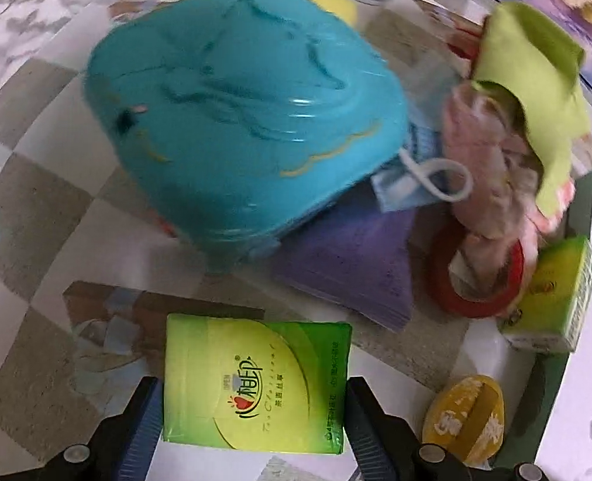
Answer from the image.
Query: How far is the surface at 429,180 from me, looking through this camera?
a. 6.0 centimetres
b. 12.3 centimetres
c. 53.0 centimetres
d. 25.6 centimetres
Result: b. 12.3 centimetres
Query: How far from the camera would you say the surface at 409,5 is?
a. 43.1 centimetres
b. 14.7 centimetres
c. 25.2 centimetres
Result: c. 25.2 centimetres
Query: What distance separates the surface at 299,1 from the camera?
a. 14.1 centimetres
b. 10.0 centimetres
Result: b. 10.0 centimetres
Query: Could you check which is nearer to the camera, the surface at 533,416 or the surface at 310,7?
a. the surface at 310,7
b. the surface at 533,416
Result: a. the surface at 310,7
